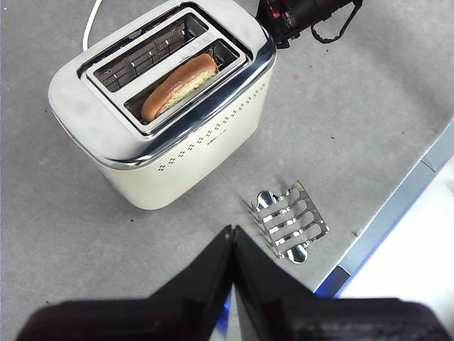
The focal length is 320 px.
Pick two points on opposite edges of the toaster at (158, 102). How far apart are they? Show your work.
True size ≈ 24.5 cm
Edge pixels: (89, 156), (259, 24)
Size in pixels = √((259 - 89)² + (156 - 24)²) = 215 px
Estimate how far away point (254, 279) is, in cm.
8.6
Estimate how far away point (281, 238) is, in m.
0.473
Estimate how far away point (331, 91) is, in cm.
57.8
